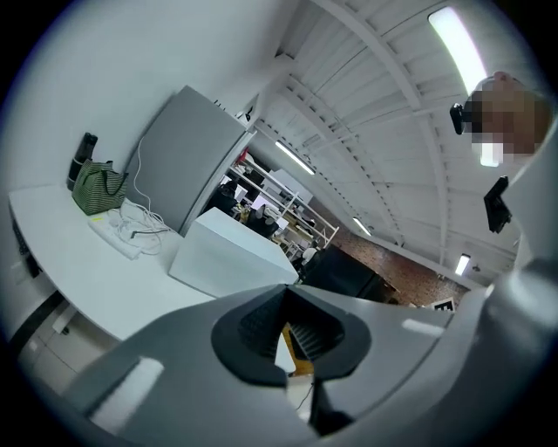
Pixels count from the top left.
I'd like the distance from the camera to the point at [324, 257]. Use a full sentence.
From the viewpoint of this photo, the point at [324, 257] is 2.7ft away.
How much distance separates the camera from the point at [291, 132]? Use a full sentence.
From the viewpoint of this photo, the point at [291, 132] is 9.0ft away.
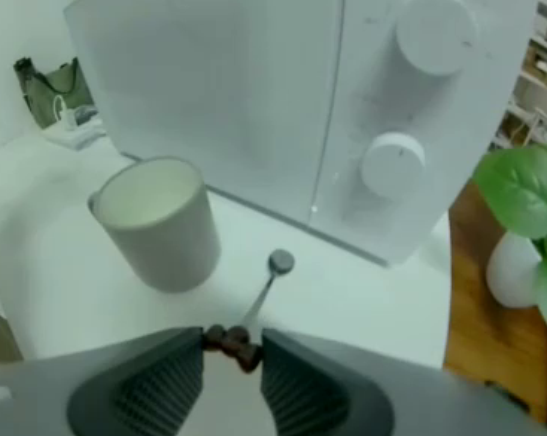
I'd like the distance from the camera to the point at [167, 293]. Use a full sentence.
From the viewpoint of this photo, the point at [167, 293] is 0.6ft away.
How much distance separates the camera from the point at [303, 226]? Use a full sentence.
From the viewpoint of this photo, the point at [303, 226] is 0.8ft away.
